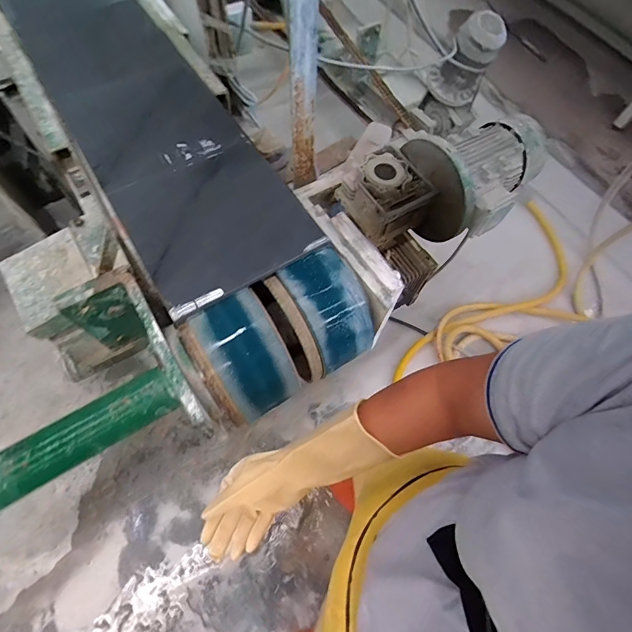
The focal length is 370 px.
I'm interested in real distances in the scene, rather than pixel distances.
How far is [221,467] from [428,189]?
3.408 ft

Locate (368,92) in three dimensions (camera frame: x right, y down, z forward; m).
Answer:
(0.259, -1.105, 1.836)

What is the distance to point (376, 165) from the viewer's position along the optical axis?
0.664 metres

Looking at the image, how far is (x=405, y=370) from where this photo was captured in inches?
54.41

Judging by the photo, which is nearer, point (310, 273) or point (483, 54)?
point (310, 273)

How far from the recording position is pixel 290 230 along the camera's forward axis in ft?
2.383

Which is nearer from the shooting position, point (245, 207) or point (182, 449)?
point (245, 207)

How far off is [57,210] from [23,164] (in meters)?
0.209

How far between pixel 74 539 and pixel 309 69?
4.449 feet

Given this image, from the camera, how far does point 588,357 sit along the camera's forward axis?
22.4cm

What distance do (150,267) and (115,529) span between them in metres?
0.919

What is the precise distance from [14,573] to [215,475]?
0.589 m

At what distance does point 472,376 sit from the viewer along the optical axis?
0.355 meters

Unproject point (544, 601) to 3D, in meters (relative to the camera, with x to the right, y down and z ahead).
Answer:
(0.110, 0.137, 0.178)

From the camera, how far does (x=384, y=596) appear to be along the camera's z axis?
29.1cm

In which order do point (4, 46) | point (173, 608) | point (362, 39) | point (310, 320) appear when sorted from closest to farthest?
point (310, 320) < point (4, 46) < point (173, 608) < point (362, 39)

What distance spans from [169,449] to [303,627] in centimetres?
64.9

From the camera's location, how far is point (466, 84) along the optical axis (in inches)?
54.11

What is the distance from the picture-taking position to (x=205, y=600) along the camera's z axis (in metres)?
1.050

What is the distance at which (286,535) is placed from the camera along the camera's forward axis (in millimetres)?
1134

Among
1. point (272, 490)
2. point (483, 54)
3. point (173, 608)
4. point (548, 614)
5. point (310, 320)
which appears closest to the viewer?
point (548, 614)

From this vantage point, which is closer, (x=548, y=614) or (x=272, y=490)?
(x=548, y=614)

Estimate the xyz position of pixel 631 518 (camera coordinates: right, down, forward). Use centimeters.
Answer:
(14.1, 9.1, 16.6)
